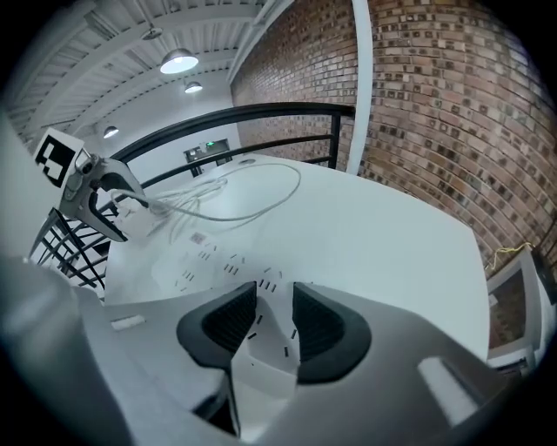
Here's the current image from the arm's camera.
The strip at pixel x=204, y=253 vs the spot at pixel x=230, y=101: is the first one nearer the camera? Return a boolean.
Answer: true
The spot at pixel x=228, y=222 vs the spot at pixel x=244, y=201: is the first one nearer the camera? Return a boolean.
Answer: true
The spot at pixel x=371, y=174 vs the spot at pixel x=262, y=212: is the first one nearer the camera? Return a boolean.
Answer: false
